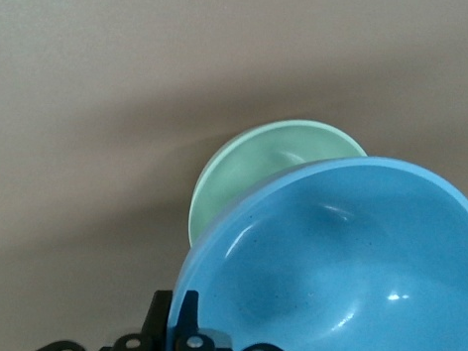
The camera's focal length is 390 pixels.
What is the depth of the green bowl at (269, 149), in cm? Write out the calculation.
True size ≈ 11.0 cm
Edges: (191, 202), (335, 127)
Size in the image = √((335 − 191)² + (202 − 127)²) = 162 px
Depth = focal length × true size / size in the image = 390 × 11.0 / 162 = 26.5 cm
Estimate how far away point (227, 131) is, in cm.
28.8
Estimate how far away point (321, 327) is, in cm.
17.5
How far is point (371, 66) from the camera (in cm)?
29.4
